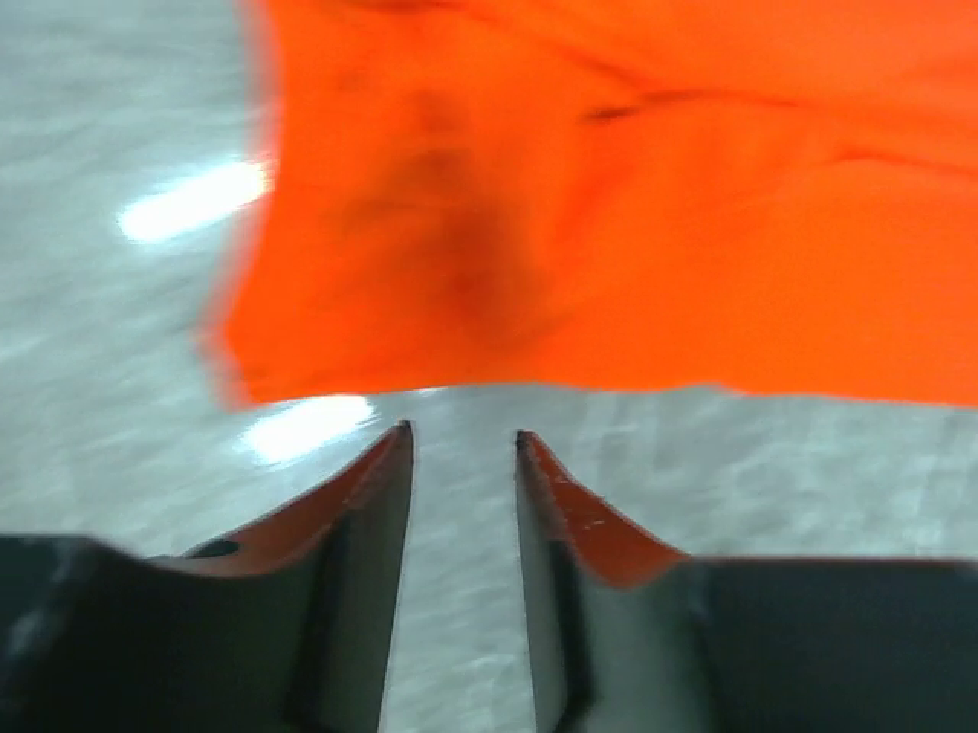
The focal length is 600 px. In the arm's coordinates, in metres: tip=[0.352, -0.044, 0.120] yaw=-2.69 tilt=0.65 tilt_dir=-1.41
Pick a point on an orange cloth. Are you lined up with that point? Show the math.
Orange cloth: pixel (616, 194)
Spot straight below the gripper: (420, 346)
Offset right in the picture ~ 0.082 m
Offset up in the picture ~ 0.062 m
Picture right, in the arm's axes = (cos(yaw), sin(yaw)) = (cos(-2.69), sin(-2.69)) = (-0.900, -0.436)
Picture up, in the arm's axes = (-sin(yaw), cos(yaw)) = (0.436, -0.900)
Move = offset right * picture right + offset up * picture up = 0.082 * (-0.900, -0.436) + 0.062 * (0.436, -0.900) = (-0.047, -0.092) m
New position = tip + move = (0.352, -0.044) + (-0.047, -0.092) = (0.305, -0.136) m
Length of the move = sqrt((-0.047)**2 + (-0.092)**2) = 0.103 m
Lined up (within 0.02 m)? 0.103 >= 0.02, so no
